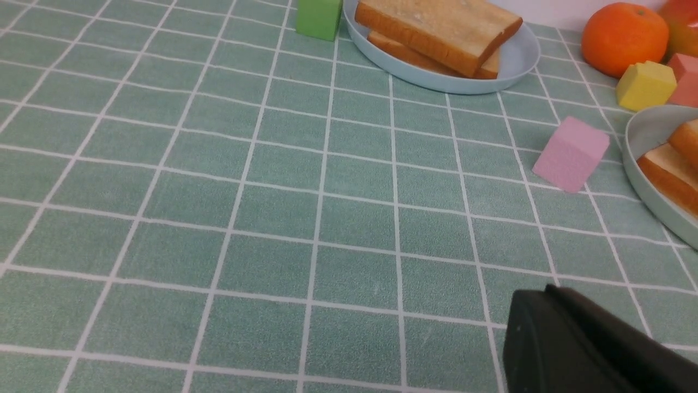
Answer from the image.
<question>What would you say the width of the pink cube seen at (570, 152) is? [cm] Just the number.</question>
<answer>3.6</answer>
